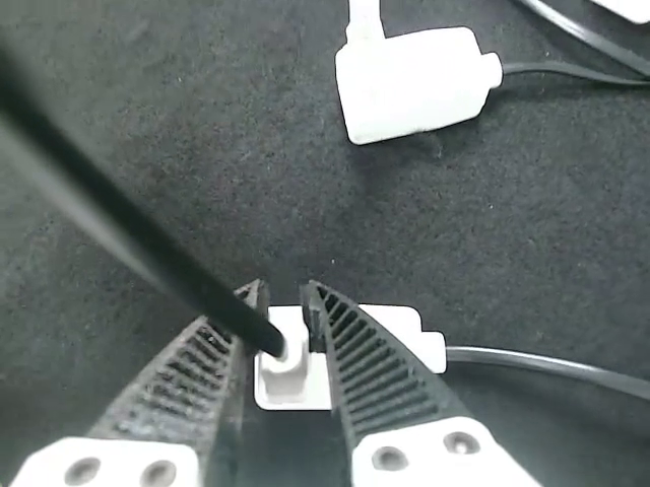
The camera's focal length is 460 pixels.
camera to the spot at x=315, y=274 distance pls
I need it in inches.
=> Maybe 6.3 in.
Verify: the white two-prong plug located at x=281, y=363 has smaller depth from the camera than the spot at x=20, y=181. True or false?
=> true
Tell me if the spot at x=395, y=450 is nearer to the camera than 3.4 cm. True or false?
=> false
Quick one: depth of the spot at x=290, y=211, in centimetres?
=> 16.7 cm from the camera.
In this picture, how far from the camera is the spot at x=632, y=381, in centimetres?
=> Close to 14.3 cm.
